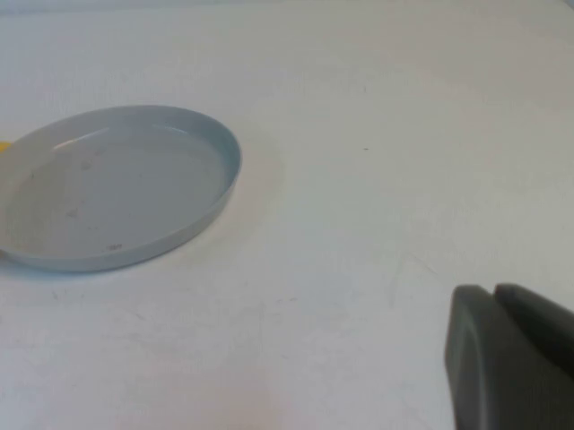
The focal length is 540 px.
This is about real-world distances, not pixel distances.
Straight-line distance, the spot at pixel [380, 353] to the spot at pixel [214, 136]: 231 millimetres.
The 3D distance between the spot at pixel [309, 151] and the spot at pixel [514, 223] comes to 159 millimetres.
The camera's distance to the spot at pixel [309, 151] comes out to 428 millimetres.
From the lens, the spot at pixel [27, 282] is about 328 millimetres away.
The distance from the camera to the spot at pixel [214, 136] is 433 millimetres.
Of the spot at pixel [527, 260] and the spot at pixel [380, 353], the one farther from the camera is the spot at pixel [527, 260].
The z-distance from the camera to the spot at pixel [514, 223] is 353 millimetres.
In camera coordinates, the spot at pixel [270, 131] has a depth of 454 millimetres.
